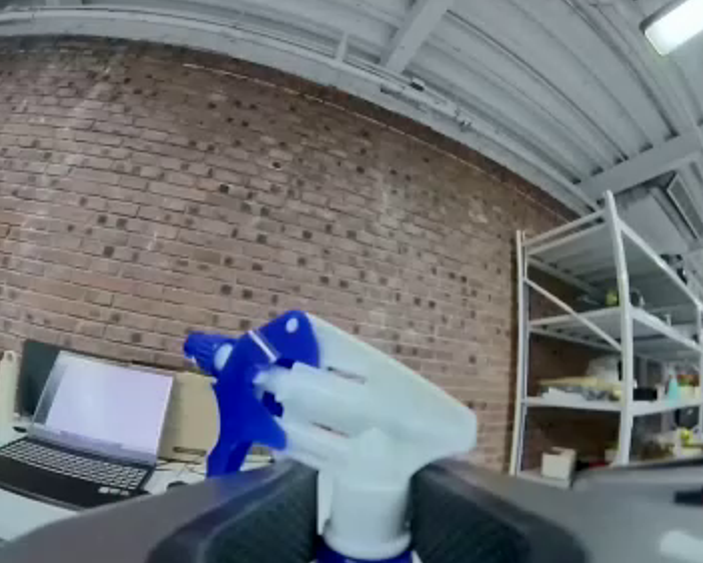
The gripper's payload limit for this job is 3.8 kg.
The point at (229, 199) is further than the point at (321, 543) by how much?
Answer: approx. 1048 millimetres
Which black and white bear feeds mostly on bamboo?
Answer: The giant panda
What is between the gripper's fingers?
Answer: A blue and white spray bottle
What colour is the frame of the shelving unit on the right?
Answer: White
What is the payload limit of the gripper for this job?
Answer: The payload limit is 3.8 kg.
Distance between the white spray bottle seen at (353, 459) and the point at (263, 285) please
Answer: approx. 1085 millimetres
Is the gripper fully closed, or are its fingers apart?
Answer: Its fingers are apart, closed only as far as the object between them allows.
